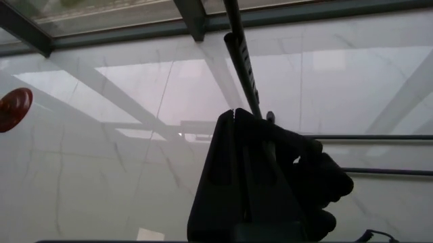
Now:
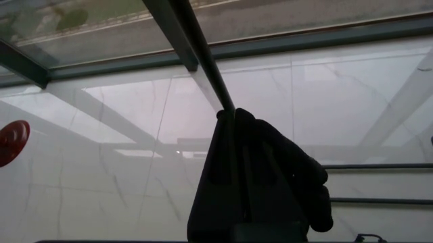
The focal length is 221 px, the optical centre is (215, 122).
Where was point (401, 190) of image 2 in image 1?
[413, 163]
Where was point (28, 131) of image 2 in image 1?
[30, 99]
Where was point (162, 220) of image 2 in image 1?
[162, 187]
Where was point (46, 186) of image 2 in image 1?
[46, 152]
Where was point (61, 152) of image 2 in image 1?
[62, 120]
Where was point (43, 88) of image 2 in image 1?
[47, 57]
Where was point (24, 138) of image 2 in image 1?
[26, 106]
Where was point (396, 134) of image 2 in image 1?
[411, 107]
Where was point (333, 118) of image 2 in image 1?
[345, 90]
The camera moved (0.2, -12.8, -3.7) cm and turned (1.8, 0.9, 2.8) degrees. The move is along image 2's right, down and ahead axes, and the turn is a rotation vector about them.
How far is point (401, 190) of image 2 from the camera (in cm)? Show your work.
In image 1: (413, 163)
Lens distortion: small
Corrected for the turn = (413, 163) rotated by (-1.8, -0.9, -2.8) degrees = (410, 160)
Parallax in y = 160 - 190 = -30 px
Pixels from centre = 160 - 122 = 38 px
Depth = (focal length * move down - pixels from centre * move ahead) / parallax = (221 * (-12.8) - 38 * (-3.7)) / (-30) = (-2828.8 - (-140.6)) / (-30) = -2688.2 / (-30) = 89.6 cm
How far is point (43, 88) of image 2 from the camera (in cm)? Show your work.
In image 1: (47, 57)
Lens distortion: small
Corrected for the turn = (47, 57) rotated by (-1.8, -0.9, -2.8) degrees = (40, 72)
Parallax in y = 72 - 88 = -16 px
Pixels from centre = 72 - 122 = -50 px
Depth = (focal length * move down - pixels from centre * move ahead) / parallax = (221 * (-12.8) - (-50) * (-3.7)) / (-16) = (-2828.8 - 185) / (-16) = -3013.8 / (-16) = 188.4 cm
